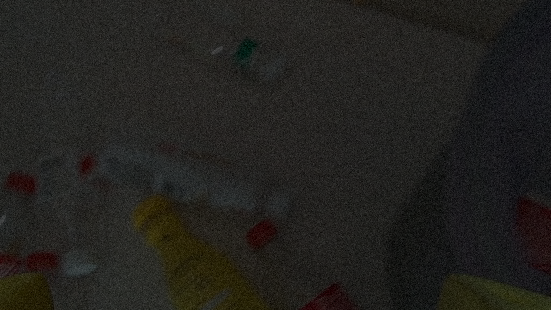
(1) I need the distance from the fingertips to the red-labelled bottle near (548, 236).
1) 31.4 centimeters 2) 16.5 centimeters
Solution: 1)
